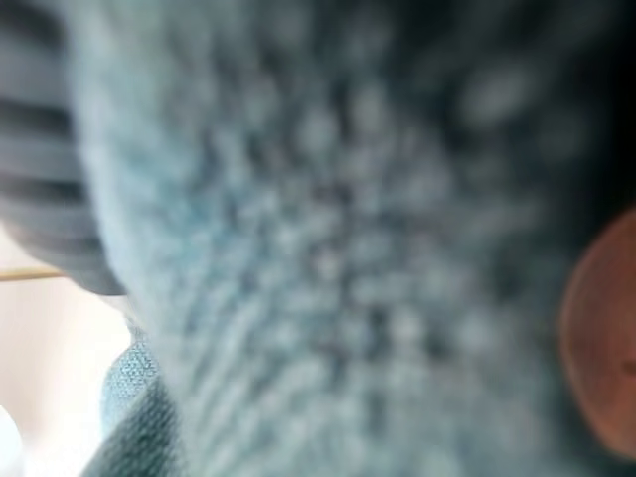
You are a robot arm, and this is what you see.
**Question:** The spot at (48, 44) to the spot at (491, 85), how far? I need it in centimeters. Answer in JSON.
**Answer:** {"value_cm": 6.4}

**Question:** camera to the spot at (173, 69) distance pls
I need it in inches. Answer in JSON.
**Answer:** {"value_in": 1.7}

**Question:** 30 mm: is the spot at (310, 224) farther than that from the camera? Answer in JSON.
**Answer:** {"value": true}

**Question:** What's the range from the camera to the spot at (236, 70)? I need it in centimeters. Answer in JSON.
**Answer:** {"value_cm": 4.4}

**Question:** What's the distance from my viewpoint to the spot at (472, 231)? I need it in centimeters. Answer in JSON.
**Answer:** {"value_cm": 4.7}

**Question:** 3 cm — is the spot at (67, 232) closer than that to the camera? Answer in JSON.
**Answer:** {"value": false}

